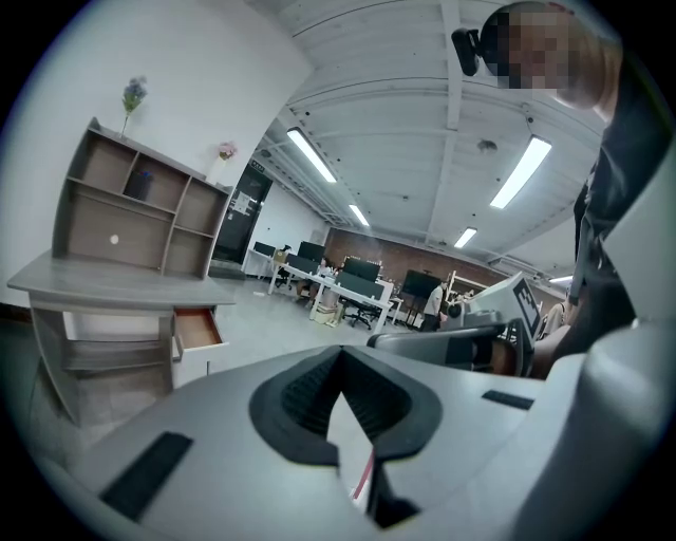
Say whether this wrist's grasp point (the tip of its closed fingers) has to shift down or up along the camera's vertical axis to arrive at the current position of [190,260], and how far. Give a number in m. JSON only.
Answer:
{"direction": "up", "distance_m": 0.118}

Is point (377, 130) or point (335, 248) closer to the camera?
point (377, 130)

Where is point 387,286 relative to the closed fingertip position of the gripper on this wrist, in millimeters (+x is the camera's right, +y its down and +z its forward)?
(713, 186, 2191)

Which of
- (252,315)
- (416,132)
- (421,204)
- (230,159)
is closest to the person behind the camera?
(230,159)

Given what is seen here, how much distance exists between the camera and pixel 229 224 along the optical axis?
10.398ft

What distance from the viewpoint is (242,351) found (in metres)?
1.30

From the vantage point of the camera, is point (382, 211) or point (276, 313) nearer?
point (276, 313)

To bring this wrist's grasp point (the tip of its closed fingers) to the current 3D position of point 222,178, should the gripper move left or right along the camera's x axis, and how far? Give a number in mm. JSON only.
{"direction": "left", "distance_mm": 758}

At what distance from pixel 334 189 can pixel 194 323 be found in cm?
382.7

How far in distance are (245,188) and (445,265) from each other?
5610 millimetres

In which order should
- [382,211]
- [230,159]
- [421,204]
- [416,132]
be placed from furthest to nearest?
[382,211]
[421,204]
[416,132]
[230,159]

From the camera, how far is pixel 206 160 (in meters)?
0.68

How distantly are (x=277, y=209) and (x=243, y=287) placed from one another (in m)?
2.23

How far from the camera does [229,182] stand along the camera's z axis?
0.87m

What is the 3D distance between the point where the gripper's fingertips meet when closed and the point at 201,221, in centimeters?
114.6

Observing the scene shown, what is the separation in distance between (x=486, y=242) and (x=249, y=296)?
5379 mm

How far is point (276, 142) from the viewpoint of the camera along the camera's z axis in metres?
2.28

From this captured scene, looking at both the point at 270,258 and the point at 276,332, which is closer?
the point at 276,332

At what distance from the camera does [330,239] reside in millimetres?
5088

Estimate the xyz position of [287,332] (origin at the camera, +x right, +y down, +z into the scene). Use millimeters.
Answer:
(-679, 831, 2022)

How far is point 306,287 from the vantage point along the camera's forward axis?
3.44 m

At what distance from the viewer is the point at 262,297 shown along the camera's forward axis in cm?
292.3

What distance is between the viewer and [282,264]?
119.34 inches

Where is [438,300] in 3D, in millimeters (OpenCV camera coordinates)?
(1926, 574, 2748)

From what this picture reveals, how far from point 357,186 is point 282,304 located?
2888mm

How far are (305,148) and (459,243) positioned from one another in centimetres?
361.7

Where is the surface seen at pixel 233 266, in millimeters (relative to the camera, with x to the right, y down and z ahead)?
(-2495, -94, 3433)
